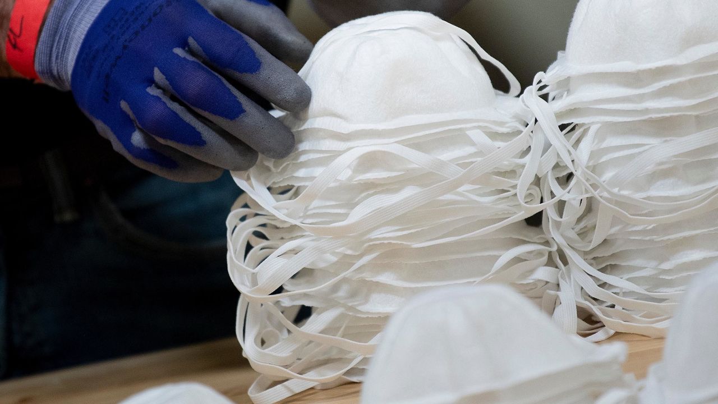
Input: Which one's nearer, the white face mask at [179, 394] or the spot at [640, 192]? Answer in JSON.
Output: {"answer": "white face mask at [179, 394]"}
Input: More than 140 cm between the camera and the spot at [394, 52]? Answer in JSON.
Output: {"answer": false}
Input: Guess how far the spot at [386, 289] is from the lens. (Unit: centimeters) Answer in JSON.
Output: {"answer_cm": 68.4}
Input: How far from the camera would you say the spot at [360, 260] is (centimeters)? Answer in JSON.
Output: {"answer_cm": 67.4}
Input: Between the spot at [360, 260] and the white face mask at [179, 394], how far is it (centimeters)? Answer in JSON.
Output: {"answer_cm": 22.2}
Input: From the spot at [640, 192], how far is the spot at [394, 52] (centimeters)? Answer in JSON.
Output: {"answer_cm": 20.7}
